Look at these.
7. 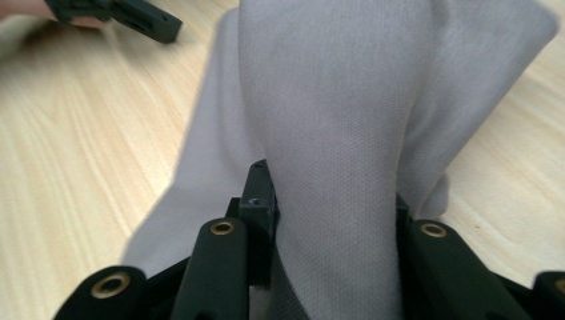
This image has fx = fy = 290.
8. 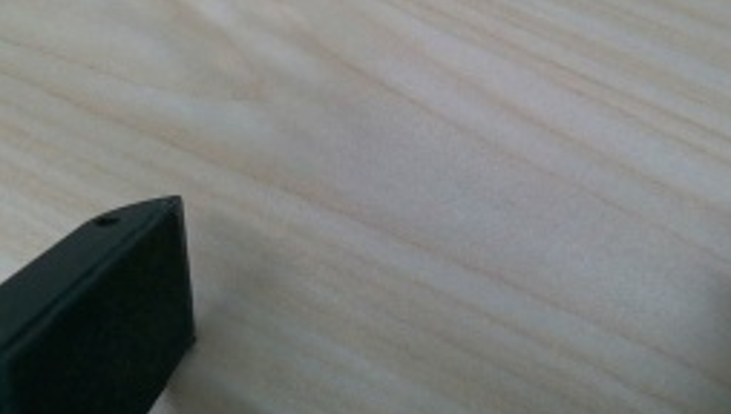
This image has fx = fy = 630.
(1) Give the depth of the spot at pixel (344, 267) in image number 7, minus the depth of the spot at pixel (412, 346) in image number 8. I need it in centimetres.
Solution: -2.6 cm
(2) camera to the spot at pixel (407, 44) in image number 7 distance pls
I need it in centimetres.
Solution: Roughly 7.9 cm
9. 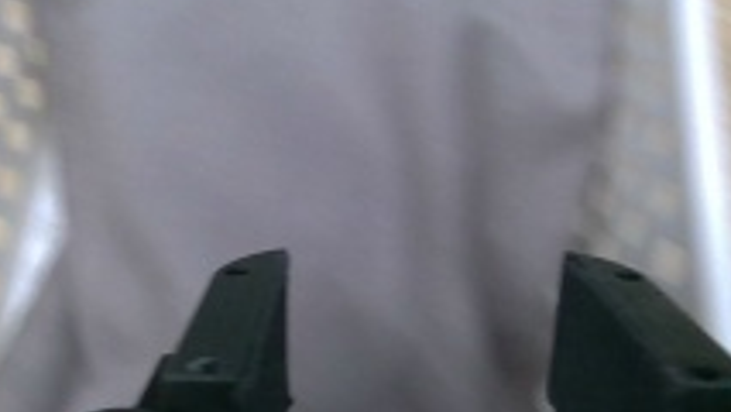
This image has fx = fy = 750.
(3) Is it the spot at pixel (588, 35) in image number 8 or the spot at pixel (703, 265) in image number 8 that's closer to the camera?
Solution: The spot at pixel (703, 265) in image number 8
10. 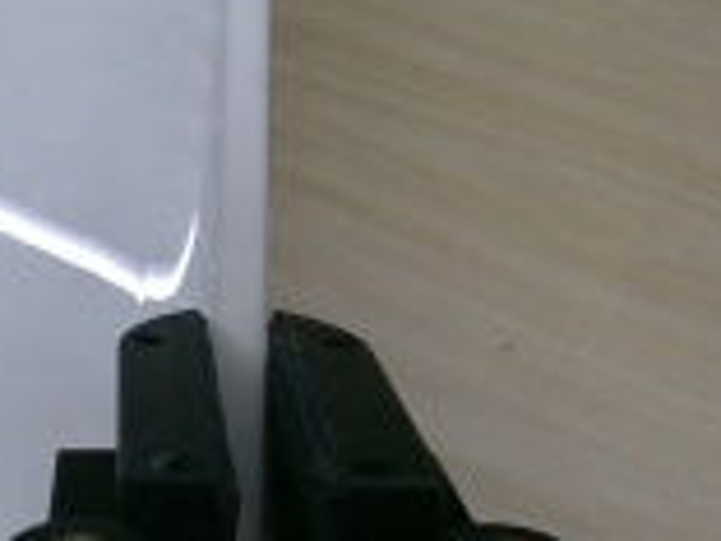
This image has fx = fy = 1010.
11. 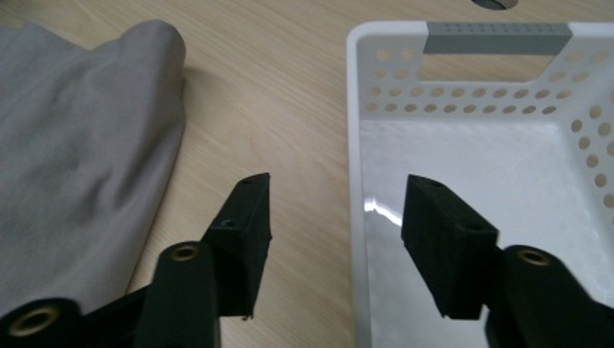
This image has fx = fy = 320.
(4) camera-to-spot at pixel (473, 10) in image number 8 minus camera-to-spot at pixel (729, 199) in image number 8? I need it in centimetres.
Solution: Roughly 2.1 cm
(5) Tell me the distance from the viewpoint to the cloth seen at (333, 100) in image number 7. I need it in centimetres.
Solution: Roughly 7.9 cm
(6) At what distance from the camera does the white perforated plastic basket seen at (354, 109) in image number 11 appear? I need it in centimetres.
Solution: Roughly 15.1 cm
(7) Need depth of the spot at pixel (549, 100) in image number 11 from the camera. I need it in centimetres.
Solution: Roughly 22.0 cm
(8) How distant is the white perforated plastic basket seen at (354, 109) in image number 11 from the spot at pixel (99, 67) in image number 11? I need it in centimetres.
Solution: Roughly 17.8 cm
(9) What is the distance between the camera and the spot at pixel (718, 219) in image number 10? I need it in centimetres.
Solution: Roughly 21.6 cm
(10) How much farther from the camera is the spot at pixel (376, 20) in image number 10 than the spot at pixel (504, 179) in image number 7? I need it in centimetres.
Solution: 9.6 cm
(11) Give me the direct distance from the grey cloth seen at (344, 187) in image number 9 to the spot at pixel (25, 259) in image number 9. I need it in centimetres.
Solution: Roughly 9.2 cm
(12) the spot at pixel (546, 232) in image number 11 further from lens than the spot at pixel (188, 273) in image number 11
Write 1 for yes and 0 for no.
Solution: 1
